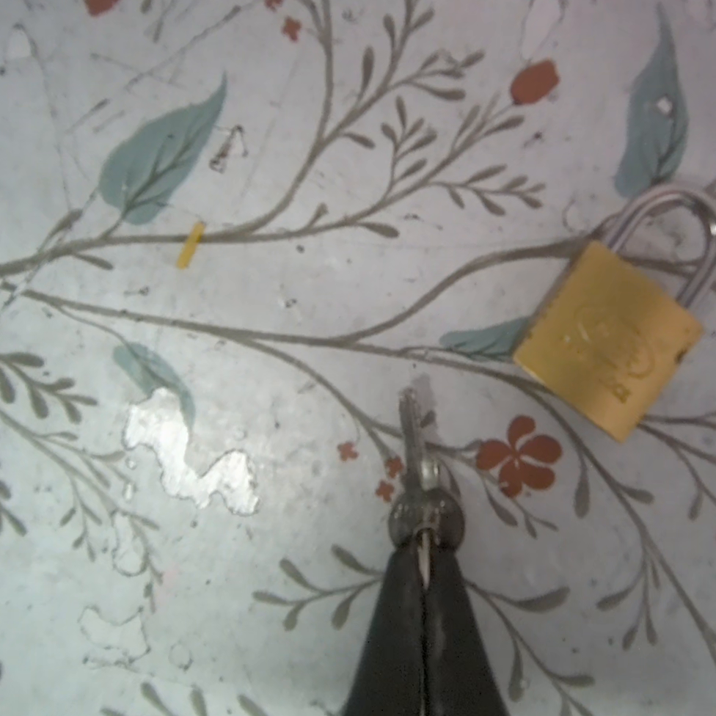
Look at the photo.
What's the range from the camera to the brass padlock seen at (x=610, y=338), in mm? approx. 83 mm
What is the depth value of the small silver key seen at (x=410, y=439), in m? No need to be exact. approx. 0.10 m
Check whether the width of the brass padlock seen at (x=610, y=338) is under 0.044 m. yep
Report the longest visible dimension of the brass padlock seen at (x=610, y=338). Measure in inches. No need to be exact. approx. 2 in
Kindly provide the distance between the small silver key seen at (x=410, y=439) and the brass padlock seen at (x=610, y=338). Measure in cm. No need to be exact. approx. 4 cm
